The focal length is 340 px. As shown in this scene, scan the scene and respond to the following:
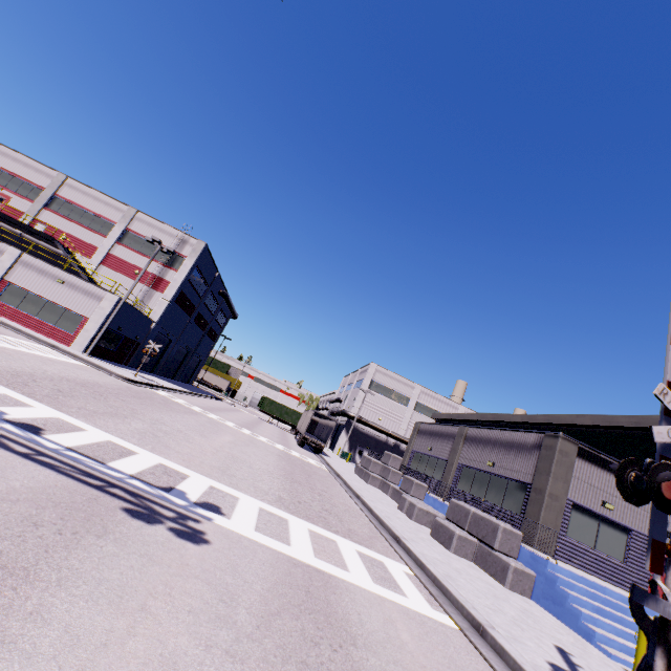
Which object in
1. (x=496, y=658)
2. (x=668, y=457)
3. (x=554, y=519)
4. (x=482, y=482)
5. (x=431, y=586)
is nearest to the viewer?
(x=668, y=457)

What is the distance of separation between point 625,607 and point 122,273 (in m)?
42.2

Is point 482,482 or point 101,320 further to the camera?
point 101,320

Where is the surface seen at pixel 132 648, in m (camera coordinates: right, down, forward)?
(-1.83, 2.82, 3.03)

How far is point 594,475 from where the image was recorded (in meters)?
15.3

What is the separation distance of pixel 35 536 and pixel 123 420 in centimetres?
825

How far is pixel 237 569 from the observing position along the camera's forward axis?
5.19 meters

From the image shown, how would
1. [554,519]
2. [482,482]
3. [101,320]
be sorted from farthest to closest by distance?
[101,320] > [482,482] > [554,519]

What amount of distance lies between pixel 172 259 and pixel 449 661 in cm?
3845

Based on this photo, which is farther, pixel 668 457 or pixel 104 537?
pixel 668 457

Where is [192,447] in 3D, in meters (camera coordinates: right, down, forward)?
(-5.17, 4.03, 12.12)

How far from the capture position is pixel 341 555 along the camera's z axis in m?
8.00

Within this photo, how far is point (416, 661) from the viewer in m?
4.95

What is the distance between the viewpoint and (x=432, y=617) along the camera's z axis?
6.84 meters

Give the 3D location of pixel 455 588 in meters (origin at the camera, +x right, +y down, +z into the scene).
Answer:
(3.02, 6.38, 8.45)

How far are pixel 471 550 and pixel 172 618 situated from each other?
43.5ft

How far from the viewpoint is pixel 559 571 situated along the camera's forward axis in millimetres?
11406

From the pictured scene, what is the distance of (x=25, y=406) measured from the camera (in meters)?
8.21

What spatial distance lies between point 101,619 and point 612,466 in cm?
746

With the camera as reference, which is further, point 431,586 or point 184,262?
point 184,262

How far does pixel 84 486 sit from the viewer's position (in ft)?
18.2

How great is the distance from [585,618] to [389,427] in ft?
139

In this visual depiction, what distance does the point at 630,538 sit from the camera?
49.0 feet
